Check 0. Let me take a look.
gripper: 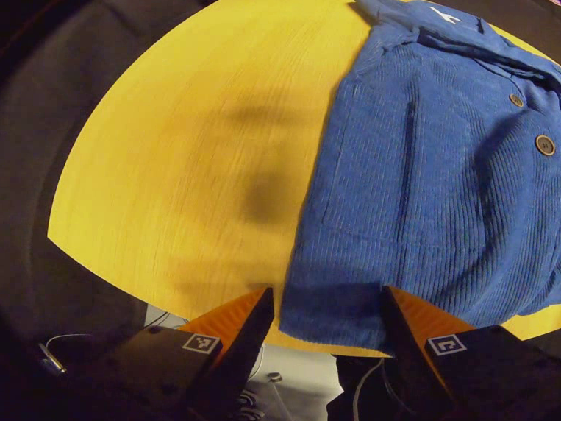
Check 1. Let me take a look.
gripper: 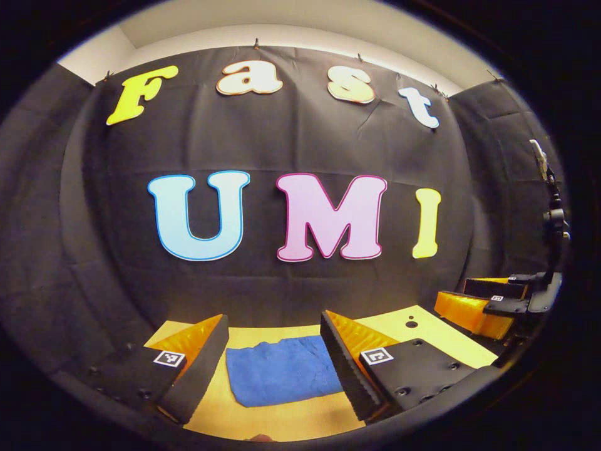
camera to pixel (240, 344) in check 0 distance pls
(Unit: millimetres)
Depth: 84 mm.
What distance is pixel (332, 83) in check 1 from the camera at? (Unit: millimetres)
About 476 mm.
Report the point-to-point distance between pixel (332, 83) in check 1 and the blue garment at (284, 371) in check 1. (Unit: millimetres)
Straight line: 999 mm.
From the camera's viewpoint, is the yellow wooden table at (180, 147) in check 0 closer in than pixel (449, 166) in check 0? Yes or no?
No
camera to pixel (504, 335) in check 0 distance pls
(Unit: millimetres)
Estimated at 46 mm.
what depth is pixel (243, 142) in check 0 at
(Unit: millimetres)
Its depth is about 164 mm.
